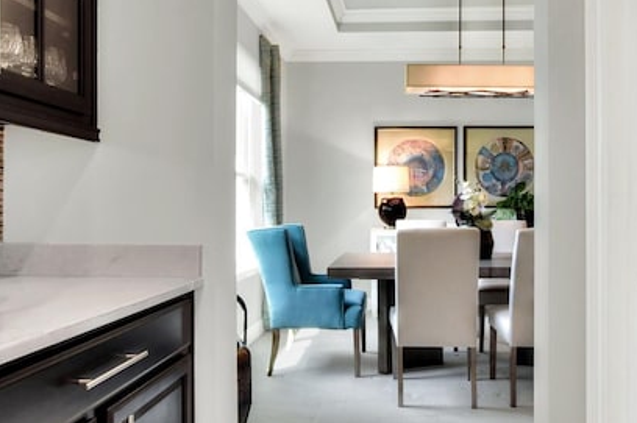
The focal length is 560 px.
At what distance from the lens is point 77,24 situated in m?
1.78

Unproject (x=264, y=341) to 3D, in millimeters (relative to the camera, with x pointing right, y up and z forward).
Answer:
(-450, -1115, 4927)

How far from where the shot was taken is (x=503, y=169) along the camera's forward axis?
567 centimetres

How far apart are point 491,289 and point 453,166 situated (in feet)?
7.02

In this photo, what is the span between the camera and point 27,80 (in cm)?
158

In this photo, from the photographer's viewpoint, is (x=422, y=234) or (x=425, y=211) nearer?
(x=422, y=234)

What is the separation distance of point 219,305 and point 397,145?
164 inches

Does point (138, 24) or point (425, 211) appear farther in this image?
point (425, 211)

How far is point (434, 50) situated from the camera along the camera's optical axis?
5715mm

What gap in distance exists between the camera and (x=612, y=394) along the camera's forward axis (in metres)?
1.45

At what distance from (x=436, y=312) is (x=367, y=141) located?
118 inches

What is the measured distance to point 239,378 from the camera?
275 cm

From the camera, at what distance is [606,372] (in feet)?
4.79

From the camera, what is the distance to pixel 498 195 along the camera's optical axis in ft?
18.6

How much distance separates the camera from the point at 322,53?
584 cm

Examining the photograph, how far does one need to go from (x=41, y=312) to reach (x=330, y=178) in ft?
15.4

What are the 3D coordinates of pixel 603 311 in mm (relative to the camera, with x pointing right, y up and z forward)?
(775, -272, 1464)

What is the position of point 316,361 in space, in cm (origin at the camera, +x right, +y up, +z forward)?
(-1, -108, 408)

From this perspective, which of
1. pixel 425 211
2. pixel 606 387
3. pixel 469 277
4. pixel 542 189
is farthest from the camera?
pixel 425 211

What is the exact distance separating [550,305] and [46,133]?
1.64 m

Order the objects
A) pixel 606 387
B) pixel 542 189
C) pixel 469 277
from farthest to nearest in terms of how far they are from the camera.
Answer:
pixel 469 277 → pixel 542 189 → pixel 606 387

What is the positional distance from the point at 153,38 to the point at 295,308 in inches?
90.1

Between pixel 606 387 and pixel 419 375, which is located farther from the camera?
pixel 419 375
